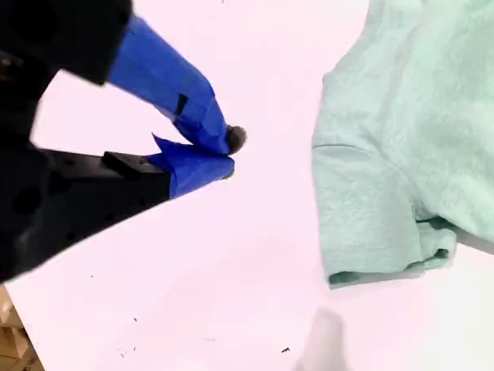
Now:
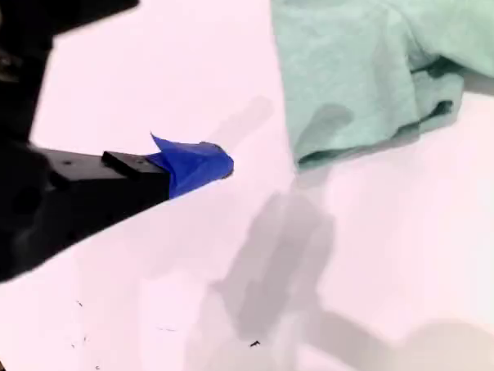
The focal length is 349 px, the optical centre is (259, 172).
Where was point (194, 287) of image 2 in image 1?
[229, 285]
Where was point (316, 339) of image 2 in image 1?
[329, 323]
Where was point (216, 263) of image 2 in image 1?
[249, 265]
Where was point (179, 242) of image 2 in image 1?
[219, 249]
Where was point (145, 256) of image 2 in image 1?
[187, 261]
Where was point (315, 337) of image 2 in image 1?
[328, 321]
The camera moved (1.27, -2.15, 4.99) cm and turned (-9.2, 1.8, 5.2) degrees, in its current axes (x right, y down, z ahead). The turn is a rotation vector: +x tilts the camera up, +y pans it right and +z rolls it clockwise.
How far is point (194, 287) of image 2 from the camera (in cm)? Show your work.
In image 1: (229, 285)
Lens distortion: too large to triangulate
Depth ≈ 18.2 cm
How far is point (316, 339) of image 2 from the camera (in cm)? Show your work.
In image 1: (329, 323)
Lens distortion: too large to triangulate
Depth ≈ 13.7 cm
